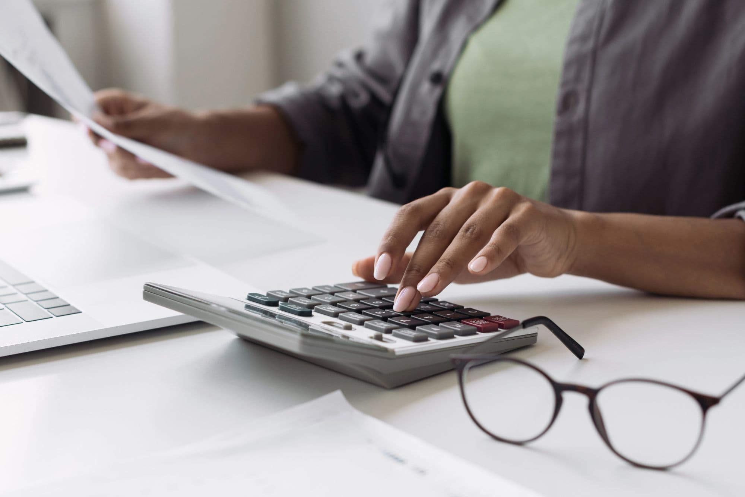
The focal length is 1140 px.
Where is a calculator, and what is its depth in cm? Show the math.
Location: (351, 326)
Edge pixels: (143, 296), (530, 344)
Apparent size = √((530 - 143)² + (344 - 296)²) = 390 px
Physical size ≈ 18.5 cm
Depth = focal length · physical size / apparent size = 1140 · 18.5 / 390 = 54.1 cm
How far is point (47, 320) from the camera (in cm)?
58.2
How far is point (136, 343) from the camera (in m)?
0.582
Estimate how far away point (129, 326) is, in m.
0.583
